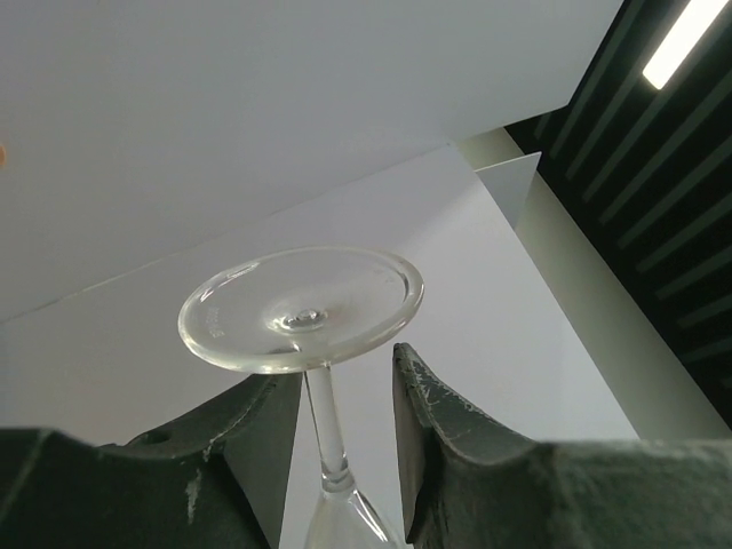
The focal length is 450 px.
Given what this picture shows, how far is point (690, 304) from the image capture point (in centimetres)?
192.0

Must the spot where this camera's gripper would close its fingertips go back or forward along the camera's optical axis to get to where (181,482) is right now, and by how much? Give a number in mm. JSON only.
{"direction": "back", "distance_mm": 99}

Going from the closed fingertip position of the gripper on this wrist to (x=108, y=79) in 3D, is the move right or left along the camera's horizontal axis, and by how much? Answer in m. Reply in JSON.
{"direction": "left", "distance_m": 0.296}

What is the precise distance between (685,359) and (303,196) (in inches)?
80.19

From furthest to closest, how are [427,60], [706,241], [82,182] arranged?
[706,241]
[427,60]
[82,182]

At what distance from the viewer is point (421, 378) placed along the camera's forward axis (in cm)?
10.9

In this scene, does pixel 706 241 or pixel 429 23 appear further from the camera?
pixel 706 241

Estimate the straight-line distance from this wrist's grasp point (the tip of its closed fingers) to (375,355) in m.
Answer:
0.588

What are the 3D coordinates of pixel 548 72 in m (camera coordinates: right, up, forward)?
(0.337, 0.393, 0.842)

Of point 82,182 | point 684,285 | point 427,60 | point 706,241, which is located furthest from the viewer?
point 684,285

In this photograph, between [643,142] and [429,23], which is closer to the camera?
[429,23]

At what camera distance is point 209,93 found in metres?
0.577

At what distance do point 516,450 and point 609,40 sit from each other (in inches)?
89.77

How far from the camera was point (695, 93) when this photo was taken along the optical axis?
62.55 inches

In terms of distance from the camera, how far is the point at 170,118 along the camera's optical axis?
1.908ft

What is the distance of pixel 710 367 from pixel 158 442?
242.0 cm

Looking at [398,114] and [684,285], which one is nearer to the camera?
[398,114]

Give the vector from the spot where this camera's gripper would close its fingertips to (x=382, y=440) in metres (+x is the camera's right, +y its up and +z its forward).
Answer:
(0.024, -0.221, 0.523)

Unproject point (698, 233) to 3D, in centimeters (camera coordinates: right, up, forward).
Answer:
(132.1, 18.0, 177.9)

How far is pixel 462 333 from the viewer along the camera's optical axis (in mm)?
745

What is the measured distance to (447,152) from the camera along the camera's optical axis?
885mm

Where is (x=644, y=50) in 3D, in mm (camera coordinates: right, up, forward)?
(1072, 894, 1727)

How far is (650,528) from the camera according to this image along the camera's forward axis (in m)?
0.031

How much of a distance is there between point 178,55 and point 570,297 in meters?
2.075

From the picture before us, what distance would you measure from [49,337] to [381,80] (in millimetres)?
700

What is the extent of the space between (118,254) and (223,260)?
0.563 feet

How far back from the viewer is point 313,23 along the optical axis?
1.828 feet
